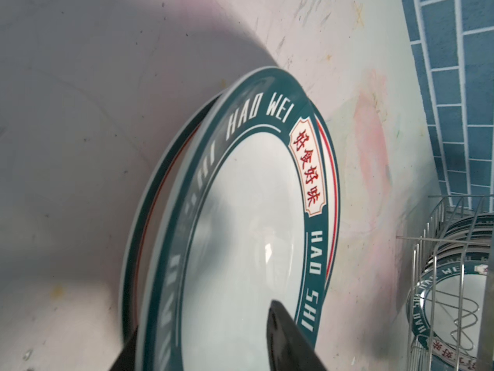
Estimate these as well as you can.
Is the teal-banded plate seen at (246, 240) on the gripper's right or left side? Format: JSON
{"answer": "right"}
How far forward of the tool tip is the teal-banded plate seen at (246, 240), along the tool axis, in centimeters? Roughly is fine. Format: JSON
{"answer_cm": 5}
